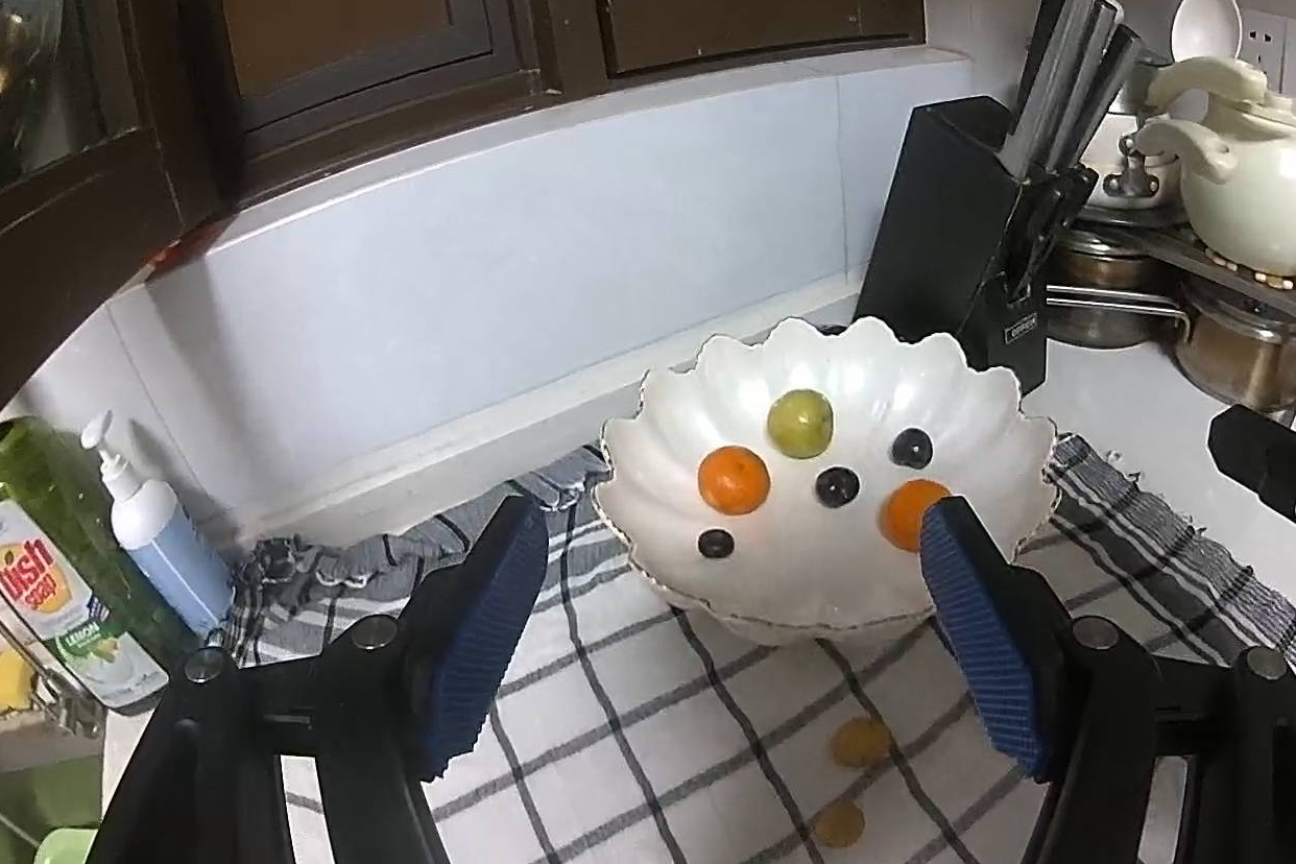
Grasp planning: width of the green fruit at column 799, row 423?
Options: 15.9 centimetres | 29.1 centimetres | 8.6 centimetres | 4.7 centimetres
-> 4.7 centimetres
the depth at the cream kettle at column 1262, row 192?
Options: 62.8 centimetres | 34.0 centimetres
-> 34.0 centimetres
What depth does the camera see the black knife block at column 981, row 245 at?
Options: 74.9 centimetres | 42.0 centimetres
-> 42.0 centimetres
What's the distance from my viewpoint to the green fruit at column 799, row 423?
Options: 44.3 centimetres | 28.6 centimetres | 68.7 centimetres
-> 44.3 centimetres
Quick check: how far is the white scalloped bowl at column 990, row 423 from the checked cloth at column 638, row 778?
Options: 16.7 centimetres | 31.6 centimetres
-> 31.6 centimetres
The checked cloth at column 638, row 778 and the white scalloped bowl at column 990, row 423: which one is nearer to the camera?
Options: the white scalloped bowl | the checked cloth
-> the checked cloth
